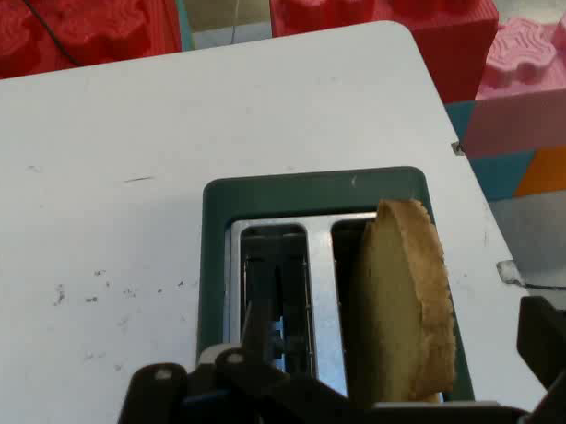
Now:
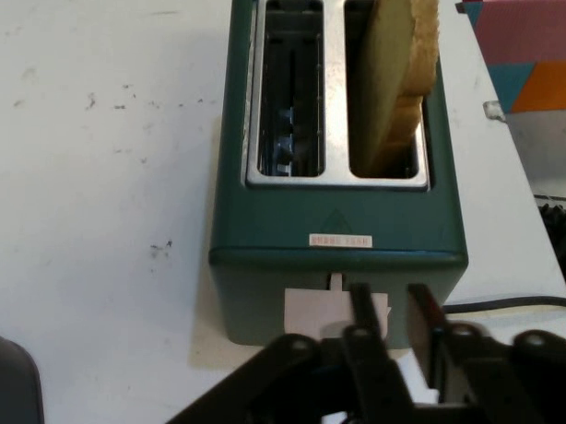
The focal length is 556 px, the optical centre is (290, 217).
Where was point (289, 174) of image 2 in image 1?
hidden
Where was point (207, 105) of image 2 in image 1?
[189, 288]
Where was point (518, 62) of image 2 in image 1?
[517, 151]
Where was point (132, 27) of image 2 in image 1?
[104, 199]
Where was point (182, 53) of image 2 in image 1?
[159, 225]
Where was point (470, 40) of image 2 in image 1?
[472, 186]
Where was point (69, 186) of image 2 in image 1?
[34, 409]
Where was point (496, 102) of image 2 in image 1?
[511, 262]
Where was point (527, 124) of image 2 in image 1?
[533, 208]
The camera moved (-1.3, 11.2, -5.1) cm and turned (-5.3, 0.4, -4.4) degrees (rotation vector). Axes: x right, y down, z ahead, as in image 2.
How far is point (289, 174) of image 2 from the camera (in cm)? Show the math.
Same point in image 1: hidden, so can't triangulate
Estimated depth ≈ 38.1 cm
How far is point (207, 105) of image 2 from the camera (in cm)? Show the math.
Same point in image 1: (189, 288)
Lens distortion: small
With the camera's turn undone = (189, 288) rotated by (5.3, -0.4, 4.4) degrees = (183, 228)
Shift in y = 228 - 105 = 123 px
Pixels from centre = 228 - 217 = 11 px
Depth = (focal length × move down - pixels from centre × move ahead) / shift = (556 × 11.2 - 11 × (-5.1)) / 123 = (6227.2 - (-56.1)) / 123 = 6283.3 / 123 = 51.1 cm
